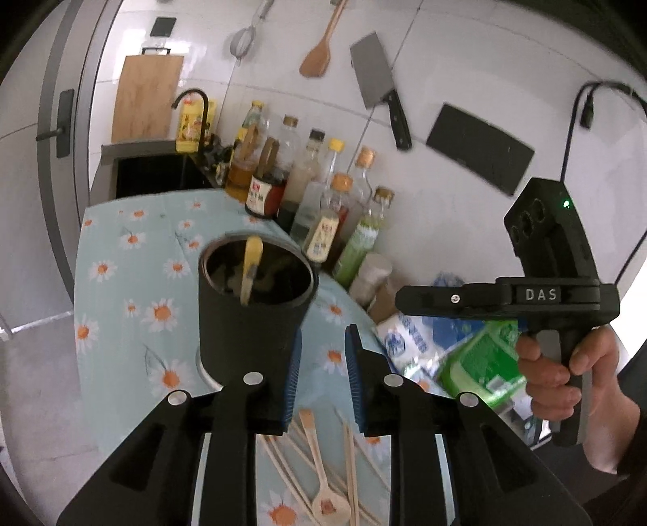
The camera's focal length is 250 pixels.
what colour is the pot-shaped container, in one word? black
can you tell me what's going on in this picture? a gripper reaches over a flowery tablecloth with a dark pot, wooden utensils, glass bottles and some packets on it, while a hand holds another black device on the right.
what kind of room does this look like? a kitchen
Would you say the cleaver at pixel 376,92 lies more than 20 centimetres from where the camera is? Yes
